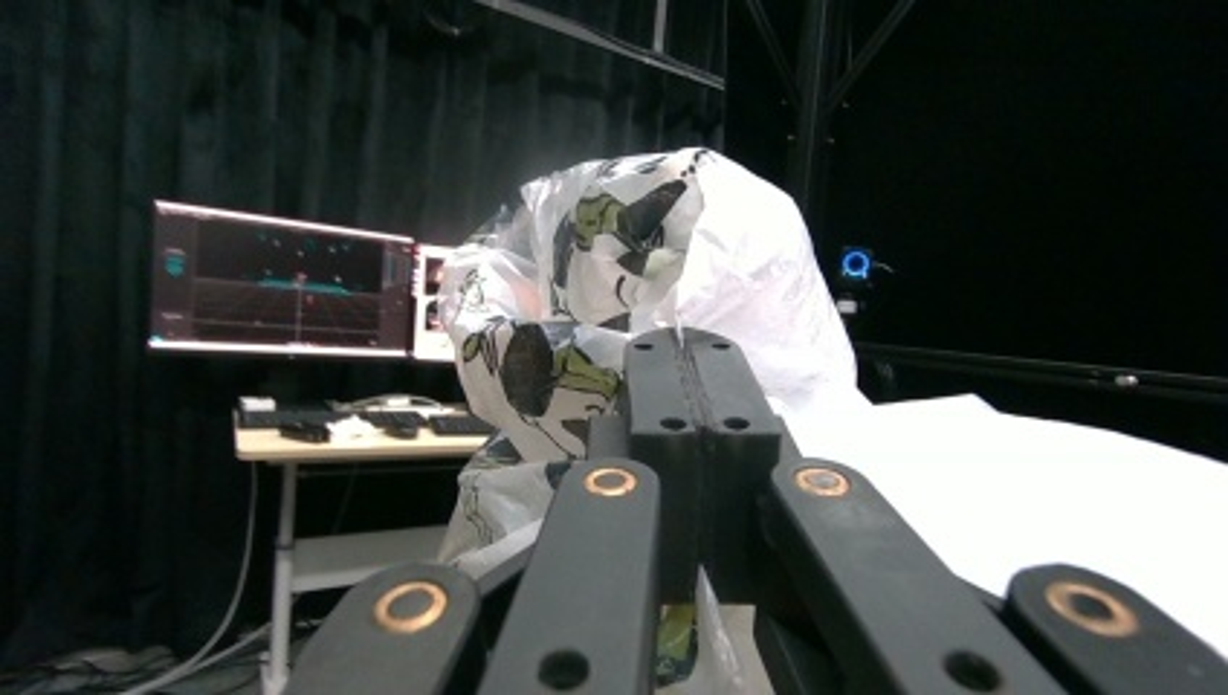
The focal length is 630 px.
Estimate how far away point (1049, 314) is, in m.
1.09
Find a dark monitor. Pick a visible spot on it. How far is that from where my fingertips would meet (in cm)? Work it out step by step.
Where the fingertips would meet: at (673, 385), depth ~ 11.2 cm
Dark monitor: at (273, 285), depth ~ 155.9 cm
Ahead = object depth - fingertip depth = 155.9 - 11.2 = 144.7 cm
Right of the fingertips ~ -86.0 cm
Down from the fingertips ~ -16.5 cm
Straight-line distance = sqrt(ahead**2 + right**2 + down**2) = sqrt(144.7**2 + (-86.0)**2 + (-16.5)**2) = 169.1 cm
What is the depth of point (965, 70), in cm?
123.5
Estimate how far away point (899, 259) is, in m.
1.35
